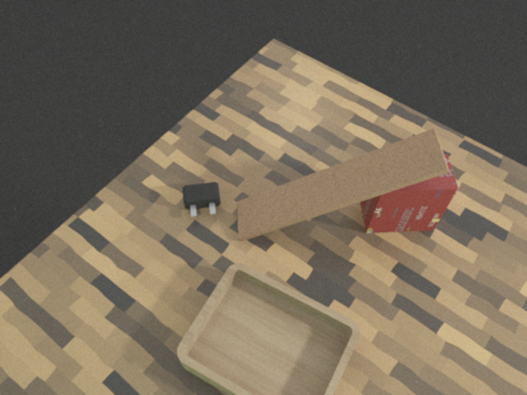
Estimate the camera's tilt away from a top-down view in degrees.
33°.
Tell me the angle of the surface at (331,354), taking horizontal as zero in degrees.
0°.
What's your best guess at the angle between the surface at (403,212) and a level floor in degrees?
90°.
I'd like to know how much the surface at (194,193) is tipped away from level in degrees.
0°.
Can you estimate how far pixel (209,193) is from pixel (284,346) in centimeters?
19.1cm.
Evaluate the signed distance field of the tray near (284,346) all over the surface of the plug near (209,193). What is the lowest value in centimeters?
7.4cm.
